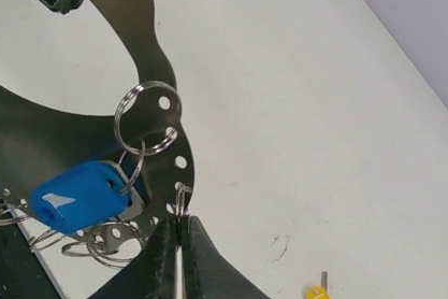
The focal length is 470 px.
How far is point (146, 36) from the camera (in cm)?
14.1
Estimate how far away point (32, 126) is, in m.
0.182
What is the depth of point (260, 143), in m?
0.580
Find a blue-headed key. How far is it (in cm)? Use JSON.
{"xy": [76, 199], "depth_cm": 16.8}
